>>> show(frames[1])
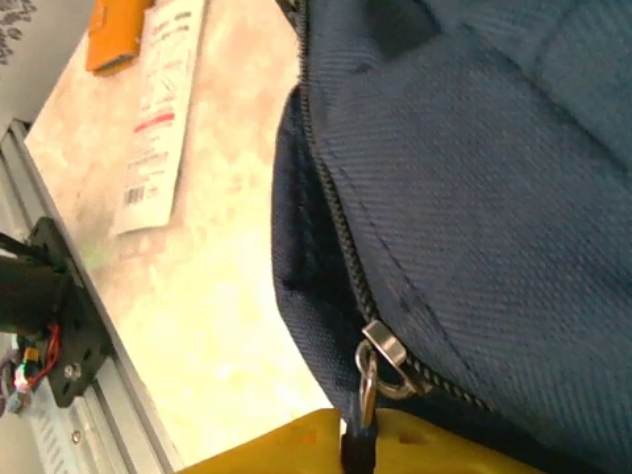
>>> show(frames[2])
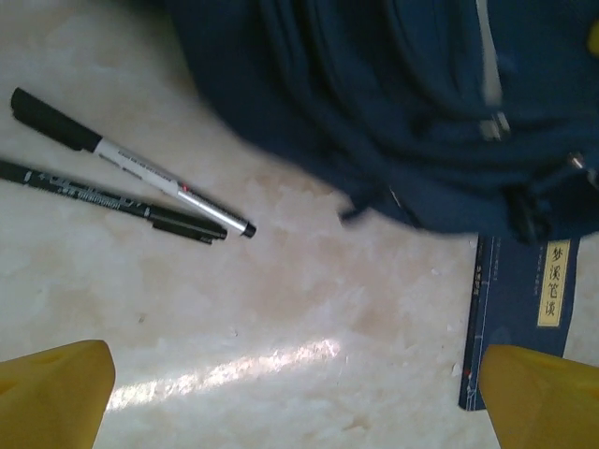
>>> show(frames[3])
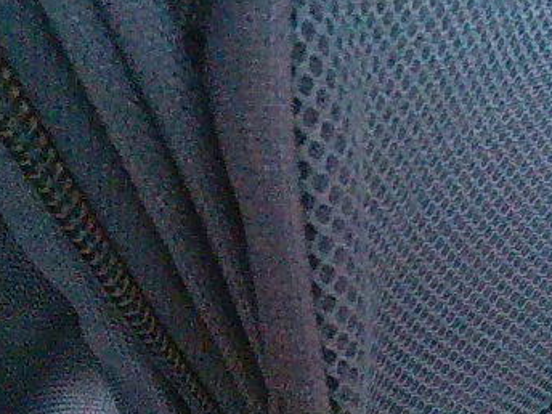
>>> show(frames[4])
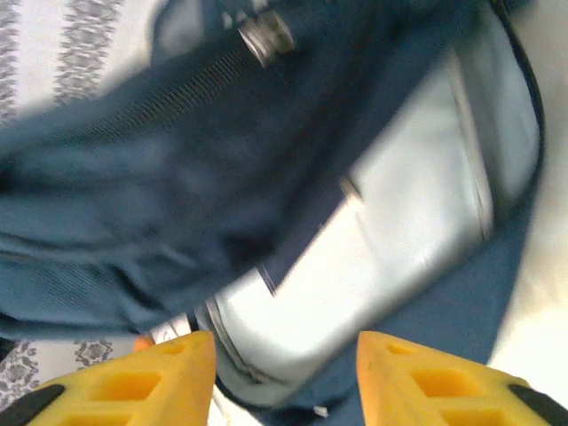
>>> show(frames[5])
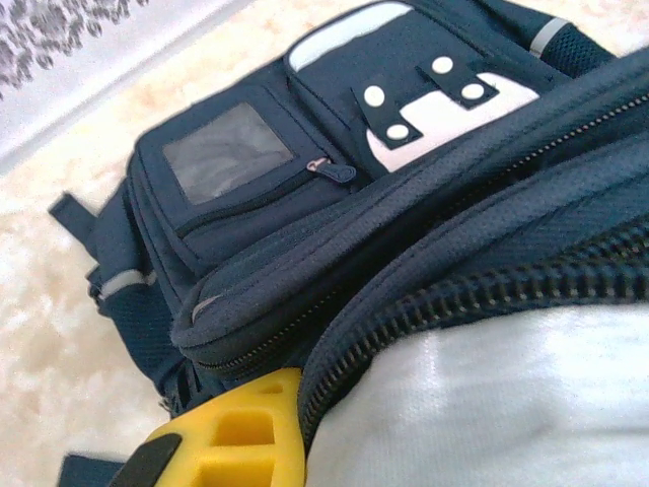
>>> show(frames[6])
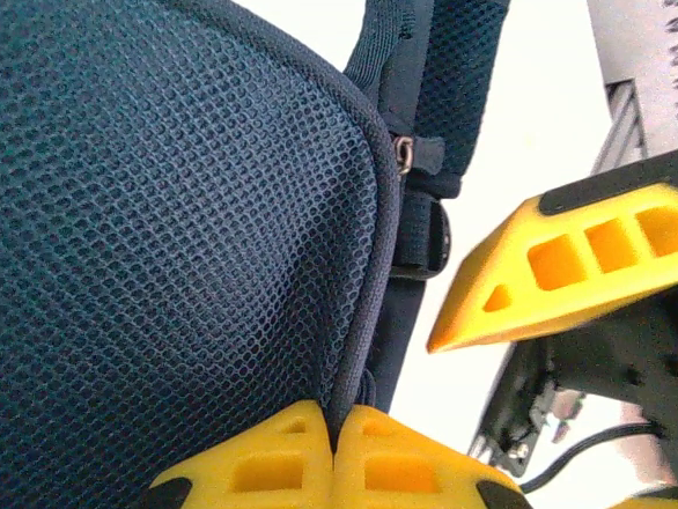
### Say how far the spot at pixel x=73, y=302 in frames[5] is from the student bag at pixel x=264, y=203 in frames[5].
20.4 cm

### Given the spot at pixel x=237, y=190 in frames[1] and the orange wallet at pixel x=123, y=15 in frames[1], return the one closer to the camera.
The spot at pixel x=237, y=190 in frames[1]

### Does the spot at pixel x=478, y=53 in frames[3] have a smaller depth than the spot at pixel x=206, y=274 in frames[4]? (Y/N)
Y

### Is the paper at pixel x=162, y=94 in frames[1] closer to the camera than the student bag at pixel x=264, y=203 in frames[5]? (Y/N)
N

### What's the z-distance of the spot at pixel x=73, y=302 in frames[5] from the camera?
33.7 cm

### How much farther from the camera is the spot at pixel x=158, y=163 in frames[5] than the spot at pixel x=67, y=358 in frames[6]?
21.5 cm

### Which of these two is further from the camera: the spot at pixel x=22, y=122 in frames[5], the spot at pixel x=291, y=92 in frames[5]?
The spot at pixel x=22, y=122 in frames[5]

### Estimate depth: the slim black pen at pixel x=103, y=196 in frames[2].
19.4 cm

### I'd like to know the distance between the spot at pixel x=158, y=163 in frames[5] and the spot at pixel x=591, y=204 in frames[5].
28.8 cm

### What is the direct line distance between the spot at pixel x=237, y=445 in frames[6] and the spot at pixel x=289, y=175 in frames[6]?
5.5 cm

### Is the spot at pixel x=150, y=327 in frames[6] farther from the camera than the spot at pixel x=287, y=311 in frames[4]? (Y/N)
N

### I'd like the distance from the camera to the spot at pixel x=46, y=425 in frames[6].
8.0 cm

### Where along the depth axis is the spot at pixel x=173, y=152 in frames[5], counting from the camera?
30.0 cm

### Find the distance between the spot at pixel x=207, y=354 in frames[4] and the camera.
8.3 cm

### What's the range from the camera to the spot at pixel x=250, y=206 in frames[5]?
25.9 cm

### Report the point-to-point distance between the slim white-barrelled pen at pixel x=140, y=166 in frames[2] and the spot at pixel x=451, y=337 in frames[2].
28.7 cm

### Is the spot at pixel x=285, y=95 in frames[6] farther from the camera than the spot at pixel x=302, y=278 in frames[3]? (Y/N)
Y

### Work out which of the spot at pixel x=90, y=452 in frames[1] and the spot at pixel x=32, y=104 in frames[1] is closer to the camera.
The spot at pixel x=90, y=452 in frames[1]

